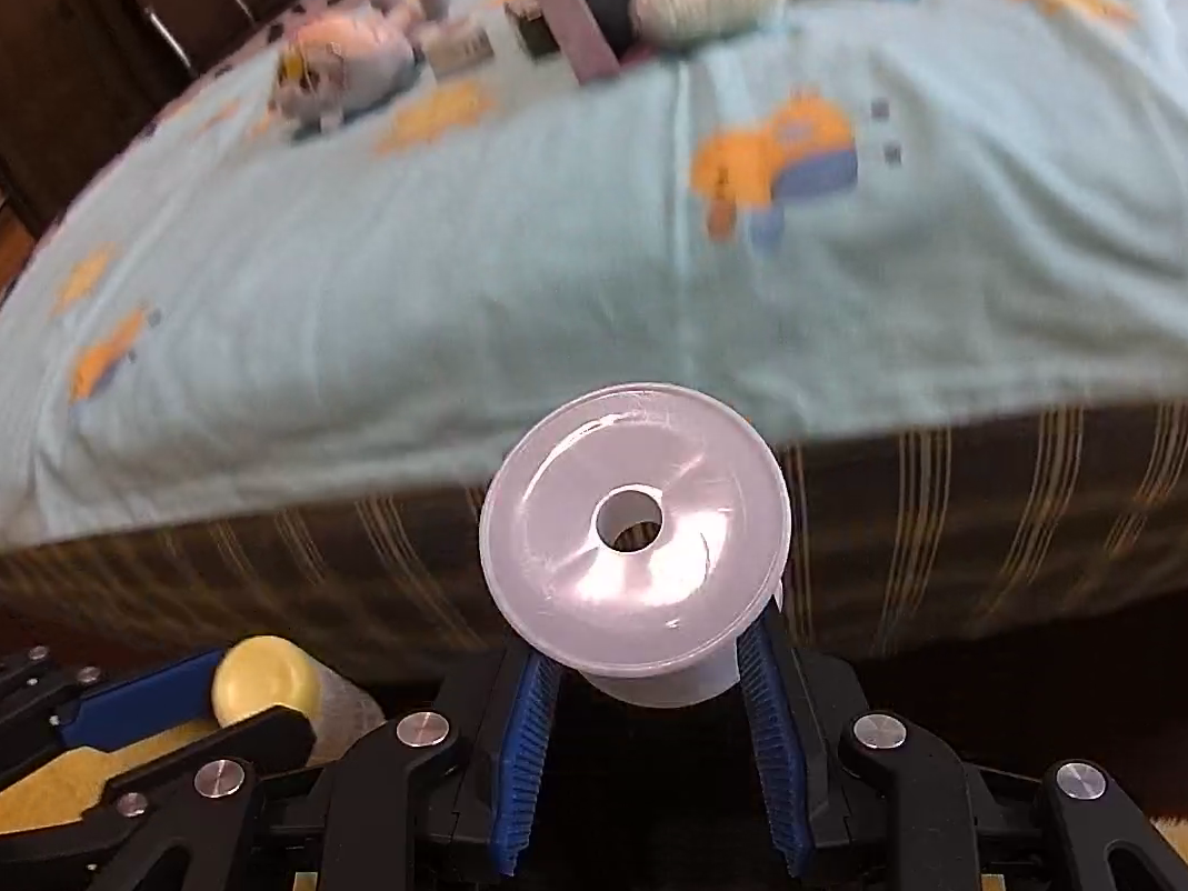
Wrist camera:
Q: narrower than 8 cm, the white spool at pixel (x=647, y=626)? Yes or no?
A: yes
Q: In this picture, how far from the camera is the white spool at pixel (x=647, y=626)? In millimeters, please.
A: 95
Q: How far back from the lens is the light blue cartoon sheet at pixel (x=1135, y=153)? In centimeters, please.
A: 14.7
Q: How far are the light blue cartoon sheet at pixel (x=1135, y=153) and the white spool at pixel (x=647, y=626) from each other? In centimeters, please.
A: 18.6
